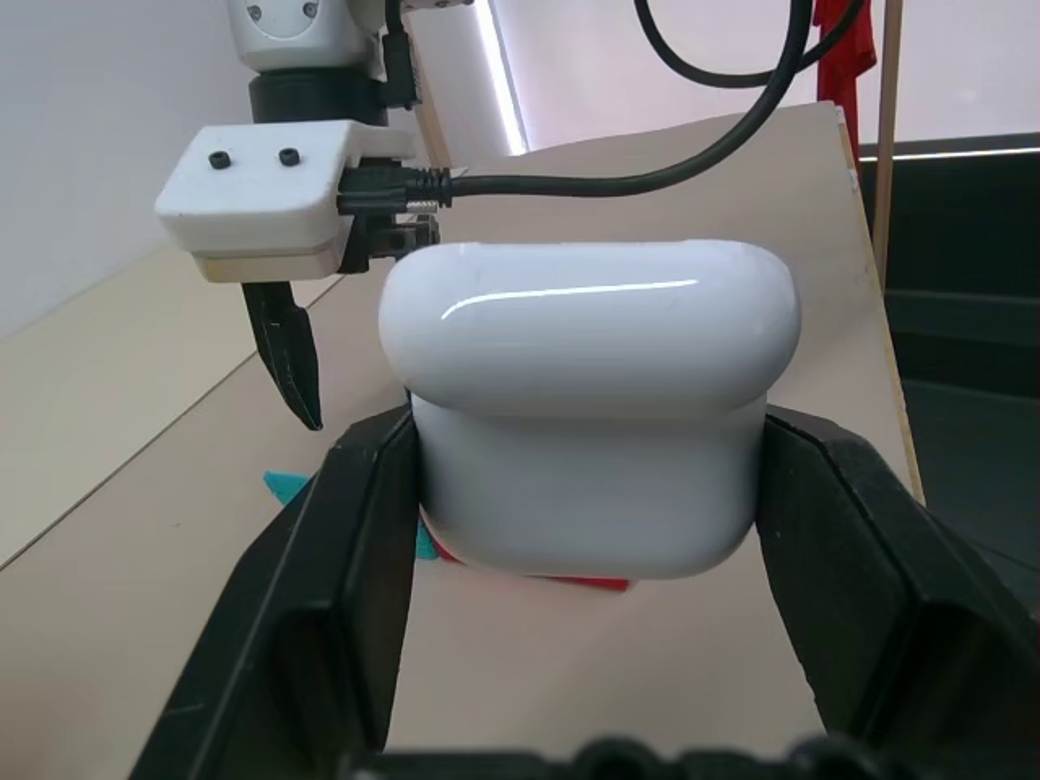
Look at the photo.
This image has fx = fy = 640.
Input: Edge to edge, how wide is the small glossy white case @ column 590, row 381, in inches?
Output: approx. 1.9 inches
